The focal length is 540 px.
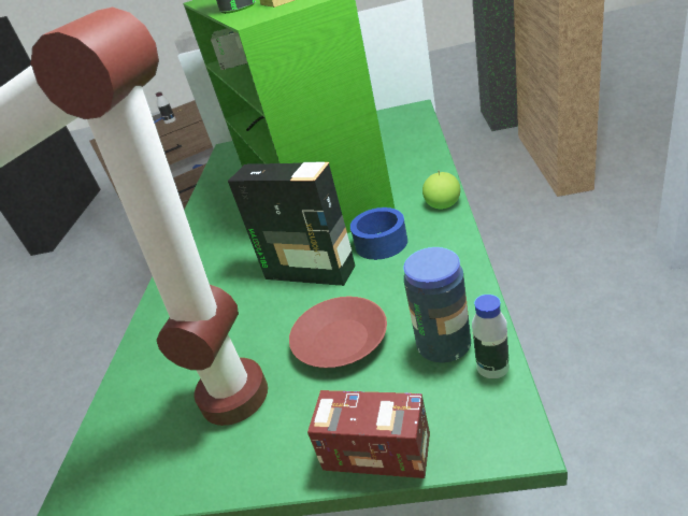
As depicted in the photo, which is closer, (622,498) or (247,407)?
(247,407)

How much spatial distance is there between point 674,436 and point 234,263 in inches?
52.72

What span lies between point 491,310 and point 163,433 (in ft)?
1.558

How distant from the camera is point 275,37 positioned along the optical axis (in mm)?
835

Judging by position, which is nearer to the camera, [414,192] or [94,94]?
[94,94]

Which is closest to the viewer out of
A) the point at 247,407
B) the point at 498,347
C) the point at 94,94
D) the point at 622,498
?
the point at 94,94

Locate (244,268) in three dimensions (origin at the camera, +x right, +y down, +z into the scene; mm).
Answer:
(-192, 20, 1042)

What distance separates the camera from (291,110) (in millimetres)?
899

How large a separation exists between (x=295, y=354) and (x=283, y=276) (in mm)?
219

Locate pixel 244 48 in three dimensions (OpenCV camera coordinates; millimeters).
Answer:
(-152, -319, 824)

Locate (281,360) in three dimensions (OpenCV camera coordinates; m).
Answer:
(-0.095, 0.155, 0.815)

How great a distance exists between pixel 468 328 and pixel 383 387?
0.140 meters

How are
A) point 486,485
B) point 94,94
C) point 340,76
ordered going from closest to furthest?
point 94,94 < point 486,485 < point 340,76

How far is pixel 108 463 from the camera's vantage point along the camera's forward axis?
2.388 ft

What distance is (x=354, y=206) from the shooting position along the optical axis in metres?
1.039

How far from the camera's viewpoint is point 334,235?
2.901 feet

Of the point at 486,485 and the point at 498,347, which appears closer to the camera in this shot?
the point at 486,485

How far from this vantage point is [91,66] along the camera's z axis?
0.452 metres

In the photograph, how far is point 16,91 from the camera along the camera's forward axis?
1.612ft

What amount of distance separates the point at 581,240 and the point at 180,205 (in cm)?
210.7

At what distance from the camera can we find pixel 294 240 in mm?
905

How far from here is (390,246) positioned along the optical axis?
3.134ft

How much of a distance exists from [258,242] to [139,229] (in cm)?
37.4
